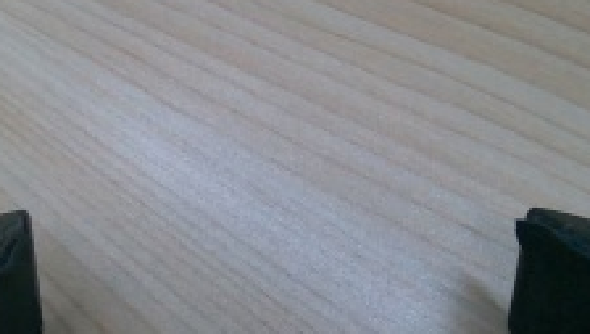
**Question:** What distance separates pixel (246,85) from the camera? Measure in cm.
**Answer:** I'd estimate 12.7 cm.

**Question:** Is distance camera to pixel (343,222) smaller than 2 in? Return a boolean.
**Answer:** false

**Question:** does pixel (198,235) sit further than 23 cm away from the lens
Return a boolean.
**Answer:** false

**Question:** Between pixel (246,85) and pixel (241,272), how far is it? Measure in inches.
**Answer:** 1.7 in

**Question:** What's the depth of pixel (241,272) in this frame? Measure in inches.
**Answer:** Close to 4.1 in.

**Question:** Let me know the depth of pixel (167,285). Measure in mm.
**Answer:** Looks like 101 mm.

